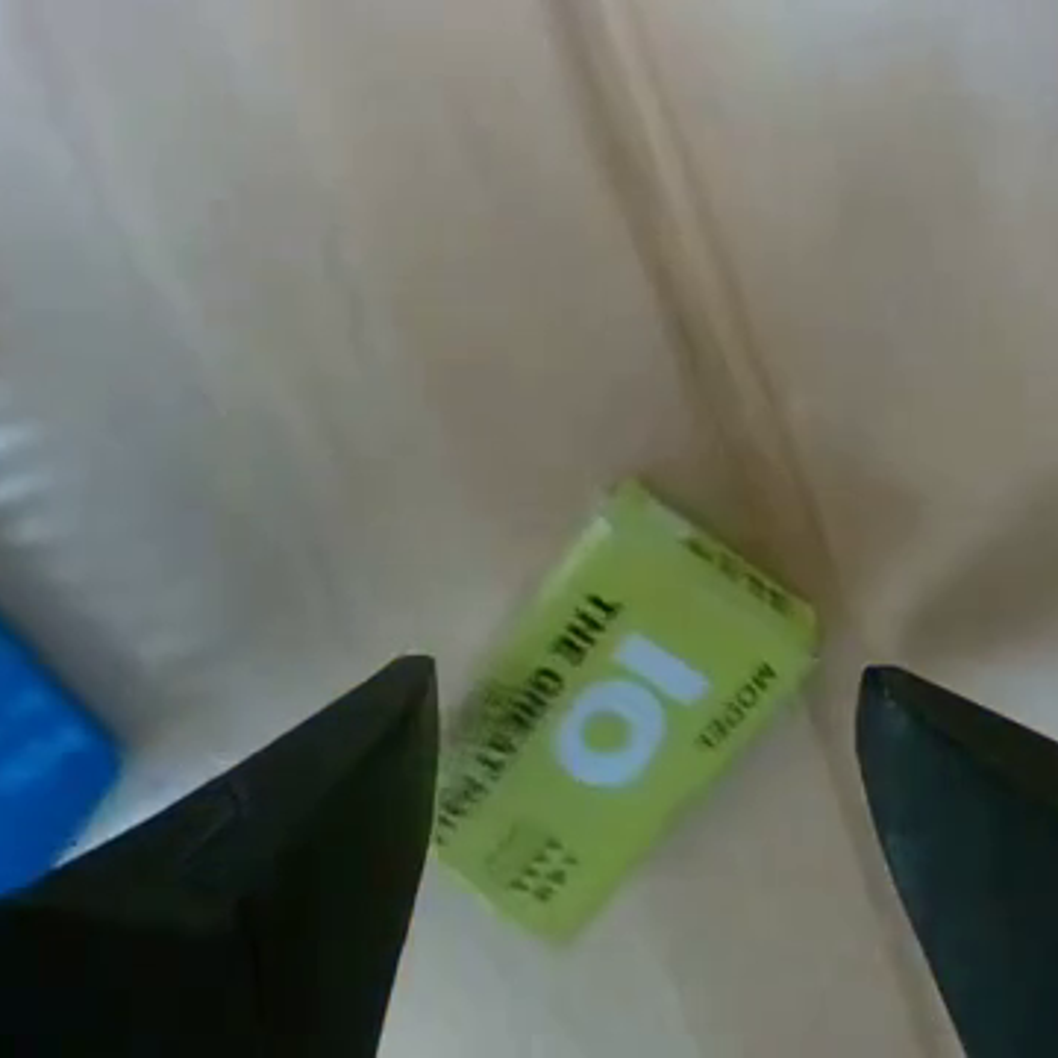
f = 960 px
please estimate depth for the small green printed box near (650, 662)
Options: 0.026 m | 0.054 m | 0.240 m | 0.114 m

0.114 m

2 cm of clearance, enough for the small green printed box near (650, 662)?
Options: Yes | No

No

